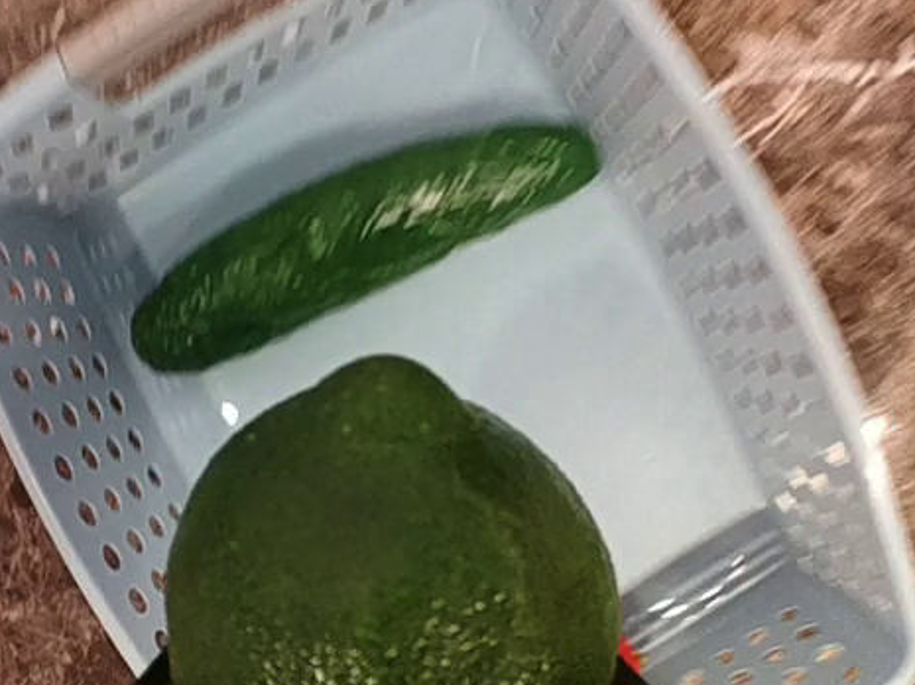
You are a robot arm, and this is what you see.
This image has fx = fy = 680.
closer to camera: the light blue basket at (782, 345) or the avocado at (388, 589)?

Should be the avocado.

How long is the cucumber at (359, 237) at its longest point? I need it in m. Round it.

It's about 0.17 m long.

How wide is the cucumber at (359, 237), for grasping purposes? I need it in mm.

Approximately 40 mm.

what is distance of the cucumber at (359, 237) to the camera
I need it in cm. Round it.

Roughly 21 cm.

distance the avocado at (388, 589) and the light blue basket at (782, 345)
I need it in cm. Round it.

That's roughly 16 cm.

